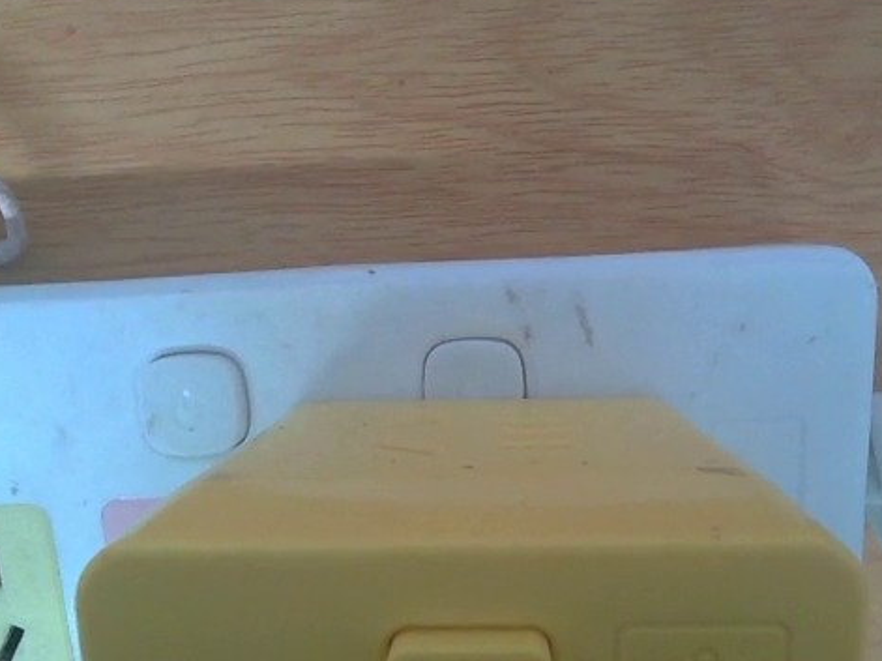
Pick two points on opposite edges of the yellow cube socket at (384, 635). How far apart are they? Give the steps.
Physical size ≈ 5.8 cm
Edge pixels: (81, 635), (862, 635)
Apparent size = 862 - 81 = 781 px
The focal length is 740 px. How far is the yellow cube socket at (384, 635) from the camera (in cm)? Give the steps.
Depth = focal length · physical size / apparent size = 740 · 5.8 / 781 = 5.5 cm
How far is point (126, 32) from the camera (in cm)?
12.5
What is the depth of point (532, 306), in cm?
10.7
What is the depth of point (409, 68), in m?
0.127
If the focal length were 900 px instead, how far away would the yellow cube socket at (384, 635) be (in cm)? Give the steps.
Depth = focal length · physical size / apparent size = 900 · 5.8 / 781 = 6.7 cm
